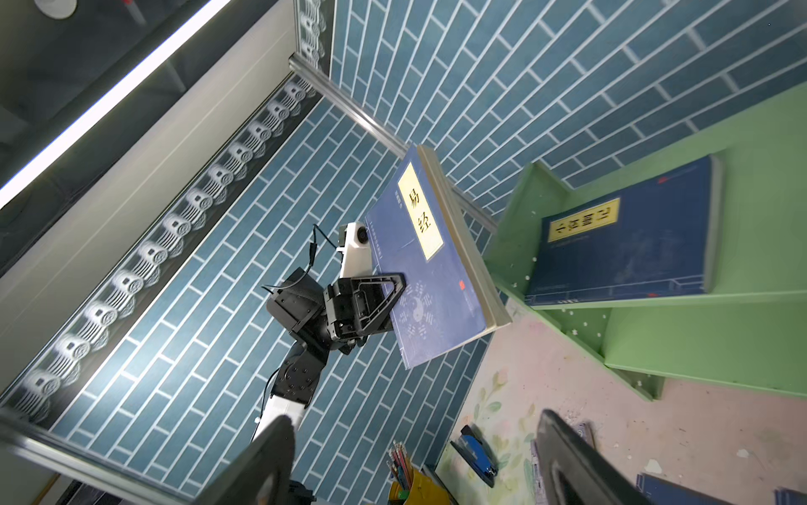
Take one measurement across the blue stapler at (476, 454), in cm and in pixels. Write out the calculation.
True size ≈ 11.5 cm
Edge pixels: (460, 436), (495, 475)
Size in pixels = √((495 - 460)² + (475 - 436)²) = 52 px
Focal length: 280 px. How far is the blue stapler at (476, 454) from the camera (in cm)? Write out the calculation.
Distance = focal length × true size / size in pixels = 280 × 11.5 / 52 = 61.9 cm
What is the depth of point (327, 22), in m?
0.69
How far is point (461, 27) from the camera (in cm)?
54.4
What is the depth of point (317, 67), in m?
0.84
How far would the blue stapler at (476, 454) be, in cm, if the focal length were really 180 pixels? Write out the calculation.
Distance = focal length × true size / size in pixels = 180 × 11.5 / 52 = 39.8 cm
